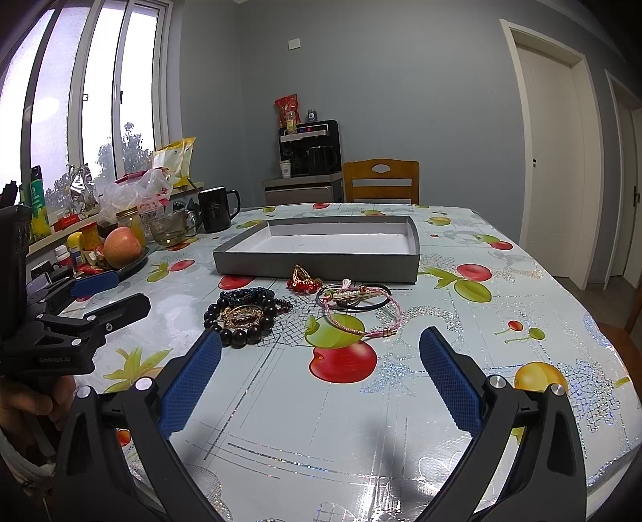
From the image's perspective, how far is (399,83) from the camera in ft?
3.841

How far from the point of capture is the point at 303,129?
1.399 m

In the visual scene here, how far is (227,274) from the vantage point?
0.363m

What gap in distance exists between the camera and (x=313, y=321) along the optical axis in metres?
0.238

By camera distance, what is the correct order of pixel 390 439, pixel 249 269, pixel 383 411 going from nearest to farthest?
pixel 390 439 < pixel 383 411 < pixel 249 269

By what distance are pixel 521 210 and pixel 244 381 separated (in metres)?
1.840

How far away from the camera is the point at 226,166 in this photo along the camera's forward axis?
145.5cm

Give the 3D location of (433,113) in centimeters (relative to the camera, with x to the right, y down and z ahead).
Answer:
(71.0, -91.8, 119.2)

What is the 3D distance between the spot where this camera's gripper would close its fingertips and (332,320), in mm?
102

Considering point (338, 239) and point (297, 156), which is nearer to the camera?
point (338, 239)

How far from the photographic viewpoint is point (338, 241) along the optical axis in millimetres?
440

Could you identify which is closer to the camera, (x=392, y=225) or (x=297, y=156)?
(x=392, y=225)

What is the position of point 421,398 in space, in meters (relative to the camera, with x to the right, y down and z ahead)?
(0.070, 0.091, 0.139)

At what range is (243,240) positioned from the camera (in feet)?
1.439

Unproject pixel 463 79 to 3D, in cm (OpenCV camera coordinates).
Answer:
(91.3, -115.3, 101.6)

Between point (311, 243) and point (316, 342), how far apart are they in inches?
10.42

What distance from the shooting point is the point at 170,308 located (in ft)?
0.913

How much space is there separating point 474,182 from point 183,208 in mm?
1570

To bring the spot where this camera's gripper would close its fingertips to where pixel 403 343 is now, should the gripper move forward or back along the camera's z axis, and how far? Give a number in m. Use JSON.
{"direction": "forward", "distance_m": 0.063}

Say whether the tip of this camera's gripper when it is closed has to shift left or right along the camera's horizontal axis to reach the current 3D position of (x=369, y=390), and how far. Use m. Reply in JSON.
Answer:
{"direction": "right", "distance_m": 0.035}

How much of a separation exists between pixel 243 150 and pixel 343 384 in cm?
179.8

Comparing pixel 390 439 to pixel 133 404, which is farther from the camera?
pixel 390 439

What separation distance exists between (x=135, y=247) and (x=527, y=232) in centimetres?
204.0

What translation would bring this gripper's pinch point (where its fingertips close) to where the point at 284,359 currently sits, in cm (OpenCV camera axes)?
(-2.8, 4.2, 6.2)

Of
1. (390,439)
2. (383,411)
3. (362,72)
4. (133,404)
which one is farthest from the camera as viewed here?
(362,72)

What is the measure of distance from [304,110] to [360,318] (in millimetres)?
1601

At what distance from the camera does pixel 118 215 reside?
498mm
